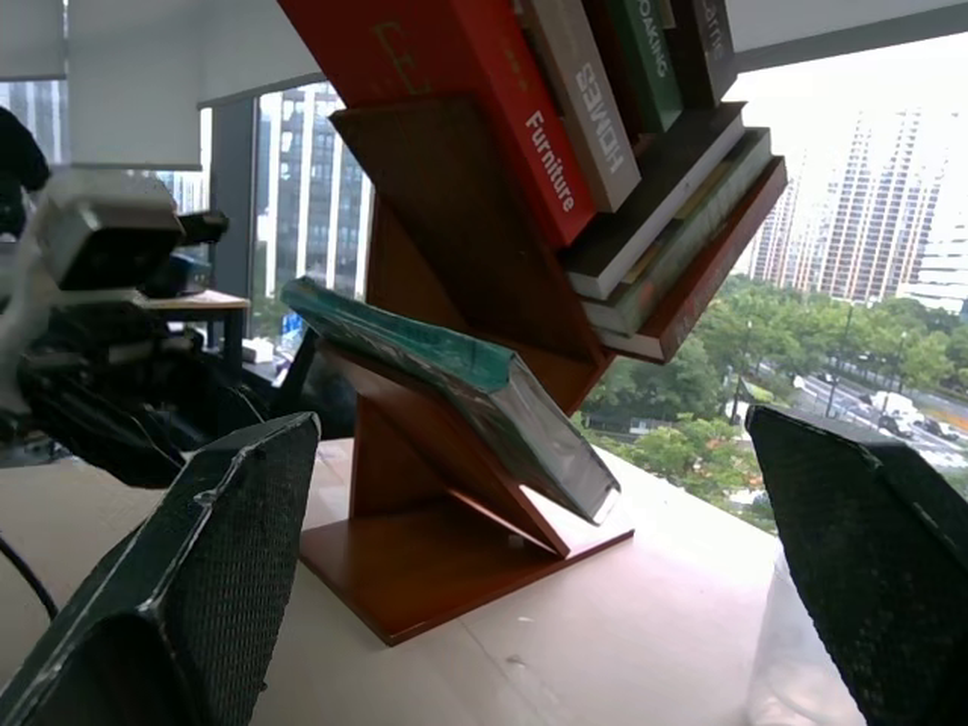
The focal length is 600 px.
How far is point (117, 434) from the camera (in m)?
0.23
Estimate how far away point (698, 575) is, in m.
0.53
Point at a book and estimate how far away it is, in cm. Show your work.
Pixel: (684, 155)
Edge pixels: (573, 287), (727, 103)
Size in pixels = √((727 − 573)² + (287 − 103)²) = 240 px
Actual size ≈ 14.9 cm
Depth = focal length × actual size ÷ size in pixels = 600 × 14.9 ÷ 240 = 37.2 cm
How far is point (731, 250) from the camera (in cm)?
36.7
